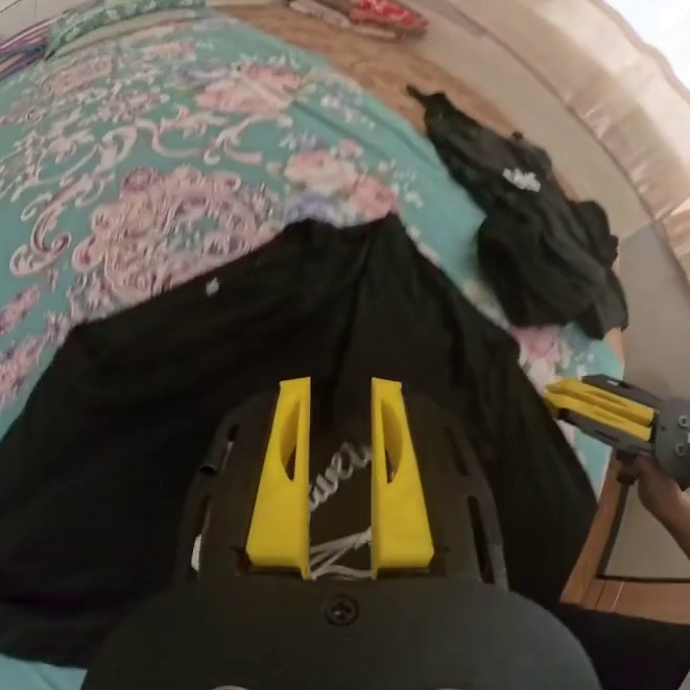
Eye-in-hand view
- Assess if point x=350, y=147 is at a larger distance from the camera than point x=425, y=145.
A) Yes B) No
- B
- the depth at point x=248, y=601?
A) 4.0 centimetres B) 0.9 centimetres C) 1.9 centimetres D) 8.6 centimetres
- A
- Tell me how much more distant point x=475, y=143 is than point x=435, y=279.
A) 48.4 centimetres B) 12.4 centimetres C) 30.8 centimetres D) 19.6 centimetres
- C
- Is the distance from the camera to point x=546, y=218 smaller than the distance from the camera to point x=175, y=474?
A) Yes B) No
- B
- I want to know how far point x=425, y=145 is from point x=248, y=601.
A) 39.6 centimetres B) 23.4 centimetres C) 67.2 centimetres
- C
